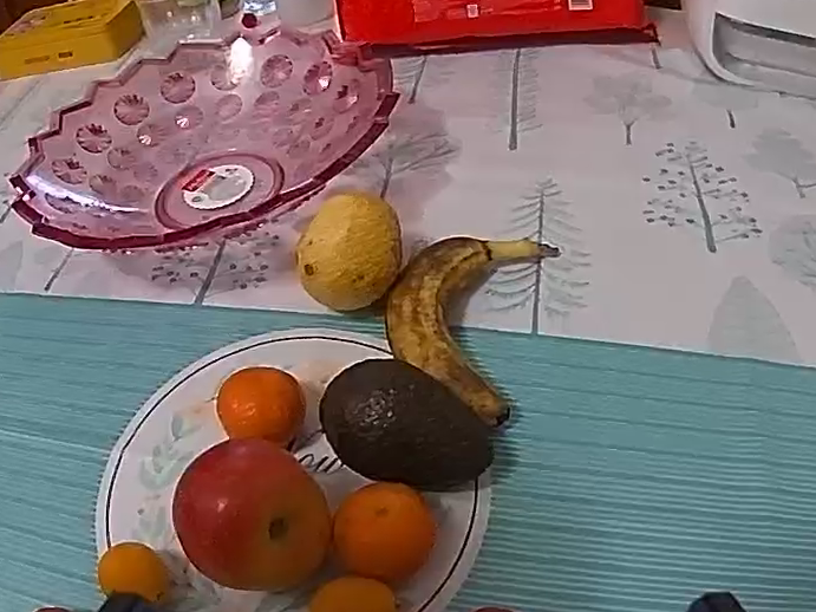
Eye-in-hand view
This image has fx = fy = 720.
In the image, the white plate located at <148, 456> is, relative to the dark avocado, on the left.
Sliding the banana over to the white plate located at <148, 456> would move it in the image in this vertical direction: down.
direction to move the red apple to reach the dark avocado, left or right: right
For the red apple versus the dark avocado in the camera frame, the vertical direction is down.
Since the banana won't move, the red apple must go to the right in the image to meet it.
The position of the yellow pear located at <348, 249>, relative to the red apple located at <250, 515> in the camera's left/right, up/down and forward/back directions, is 32 mm to the right, 126 mm up and 84 mm forward.
